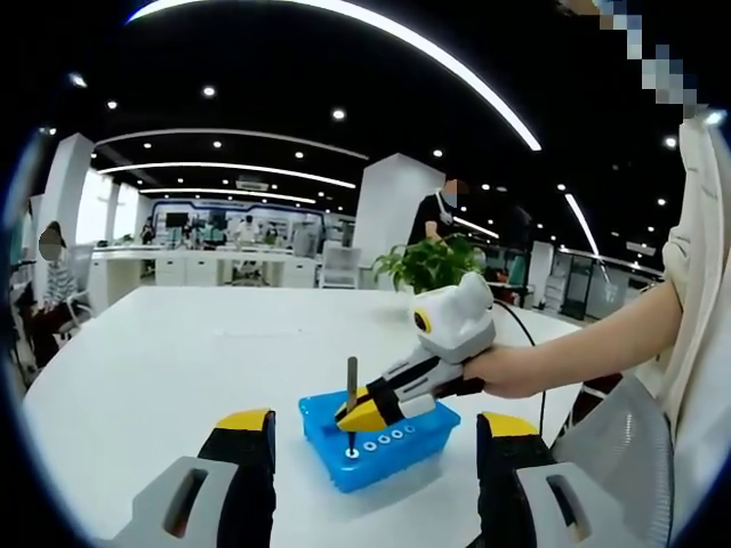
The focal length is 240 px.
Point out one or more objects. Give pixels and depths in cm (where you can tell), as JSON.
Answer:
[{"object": "blue container", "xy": [383, 448]}, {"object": "white table", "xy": [171, 367]}, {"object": "thin metal tweezers", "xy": [350, 383]}, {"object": "potted plant", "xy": [428, 263], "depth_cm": 74.0}]

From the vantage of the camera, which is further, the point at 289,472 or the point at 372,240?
the point at 372,240

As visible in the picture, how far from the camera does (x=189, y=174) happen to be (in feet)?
11.910

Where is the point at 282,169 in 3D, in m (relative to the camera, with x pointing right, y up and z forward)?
(-1.996, 2.637, 4.168)

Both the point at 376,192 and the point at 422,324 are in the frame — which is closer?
the point at 422,324

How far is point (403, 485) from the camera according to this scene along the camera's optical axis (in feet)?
0.671

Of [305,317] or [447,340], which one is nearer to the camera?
[447,340]

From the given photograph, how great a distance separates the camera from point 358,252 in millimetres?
3103

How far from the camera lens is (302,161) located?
13.241 ft

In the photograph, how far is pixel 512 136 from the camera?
203.2 centimetres

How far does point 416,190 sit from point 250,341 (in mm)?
3264

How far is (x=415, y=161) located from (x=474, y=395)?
11.414 ft

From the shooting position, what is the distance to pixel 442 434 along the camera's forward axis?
24.8 cm

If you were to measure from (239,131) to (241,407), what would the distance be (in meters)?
4.004

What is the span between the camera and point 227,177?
13.783 ft

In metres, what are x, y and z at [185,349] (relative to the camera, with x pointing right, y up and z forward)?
(-0.404, -0.109, 0.373)

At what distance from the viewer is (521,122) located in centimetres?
138.9

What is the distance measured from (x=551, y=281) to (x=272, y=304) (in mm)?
6055
